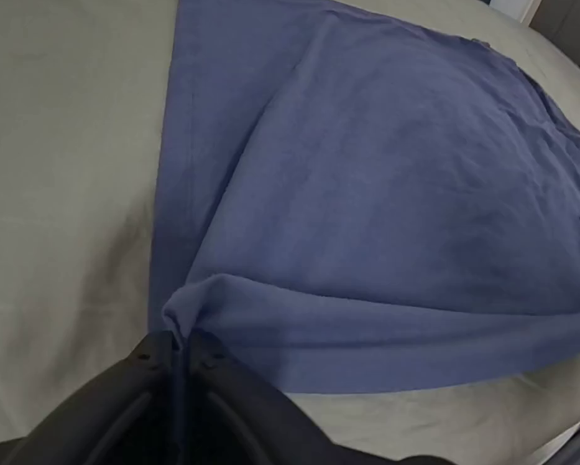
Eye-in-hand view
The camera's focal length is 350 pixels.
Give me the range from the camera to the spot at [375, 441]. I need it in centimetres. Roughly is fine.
16 centimetres
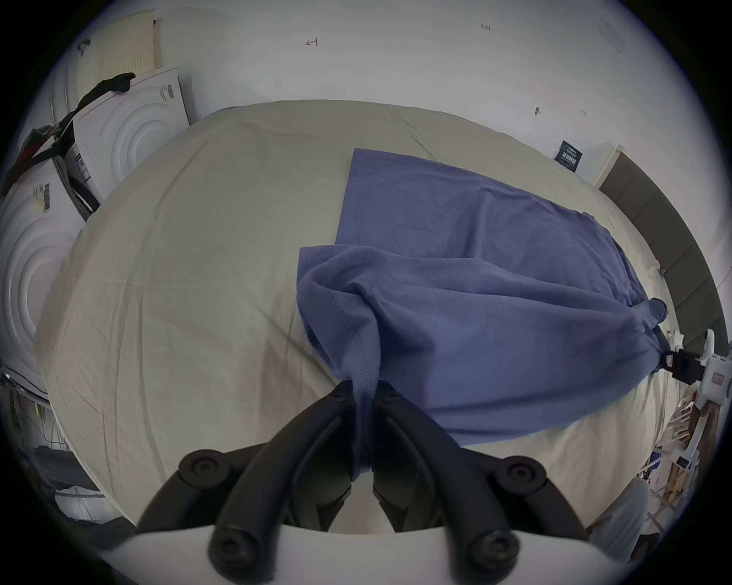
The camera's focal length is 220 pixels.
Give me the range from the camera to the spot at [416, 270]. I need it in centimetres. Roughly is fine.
16 centimetres
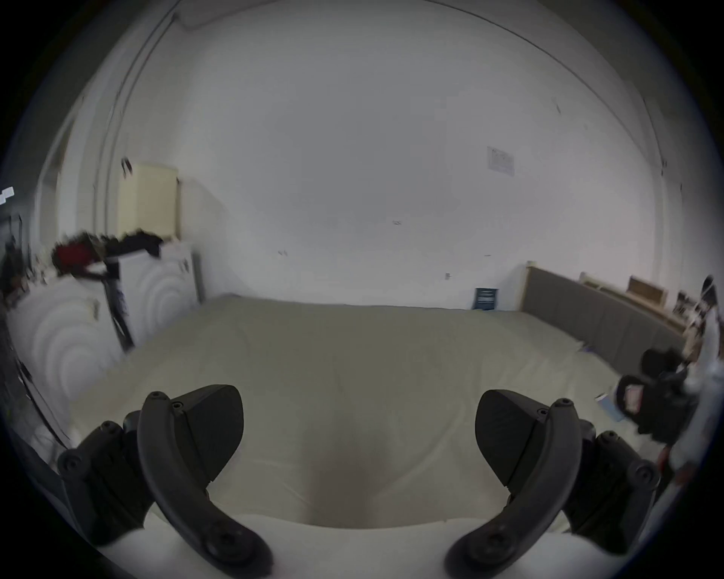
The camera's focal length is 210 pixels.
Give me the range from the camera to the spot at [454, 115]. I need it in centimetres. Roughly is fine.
93 centimetres
